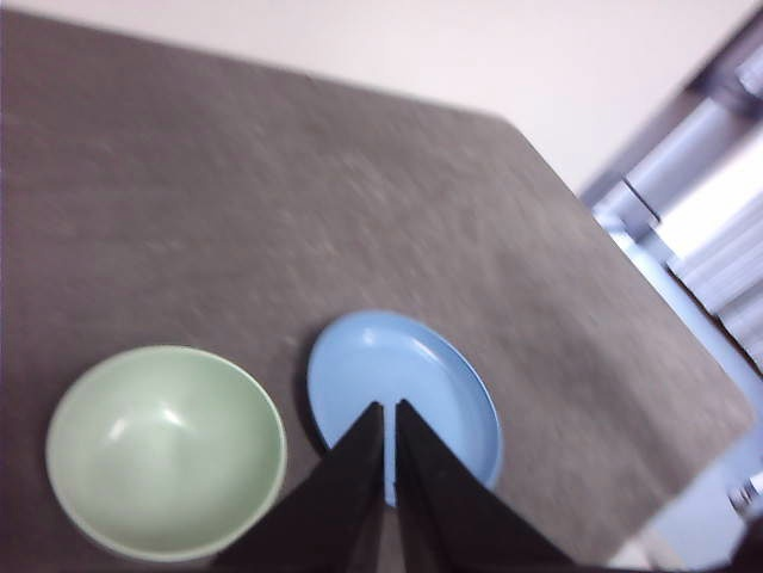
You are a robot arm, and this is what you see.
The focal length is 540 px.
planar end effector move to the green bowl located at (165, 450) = left 159 millimetres, then down 170 millimetres
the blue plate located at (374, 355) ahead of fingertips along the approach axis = 373 millimetres
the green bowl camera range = 381 millimetres
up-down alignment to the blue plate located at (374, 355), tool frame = down 180 millimetres
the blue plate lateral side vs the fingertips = left
